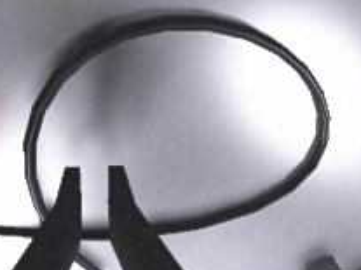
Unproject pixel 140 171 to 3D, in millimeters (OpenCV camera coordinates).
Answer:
(-16, 15, 132)

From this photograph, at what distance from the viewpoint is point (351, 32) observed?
12.3 cm

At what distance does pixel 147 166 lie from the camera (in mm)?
132

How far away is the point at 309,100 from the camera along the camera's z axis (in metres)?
0.136

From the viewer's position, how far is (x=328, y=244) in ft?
0.710

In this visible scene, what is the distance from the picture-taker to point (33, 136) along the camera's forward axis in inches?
4.16

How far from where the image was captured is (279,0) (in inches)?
4.23

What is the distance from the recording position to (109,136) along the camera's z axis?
0.392 ft

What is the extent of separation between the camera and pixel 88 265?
0.154m

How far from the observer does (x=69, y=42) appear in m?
0.096
